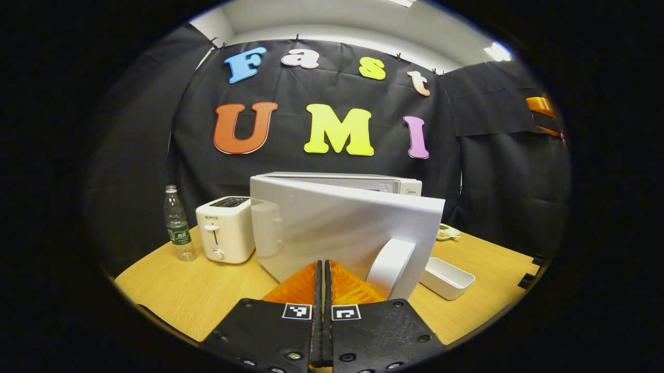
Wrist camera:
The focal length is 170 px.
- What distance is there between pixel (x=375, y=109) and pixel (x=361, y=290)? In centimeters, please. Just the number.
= 93.5
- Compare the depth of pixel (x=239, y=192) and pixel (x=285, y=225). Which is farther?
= pixel (x=239, y=192)
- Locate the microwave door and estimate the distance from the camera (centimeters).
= (x=342, y=228), 15.3 cm
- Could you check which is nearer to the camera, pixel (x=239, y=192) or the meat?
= not visible
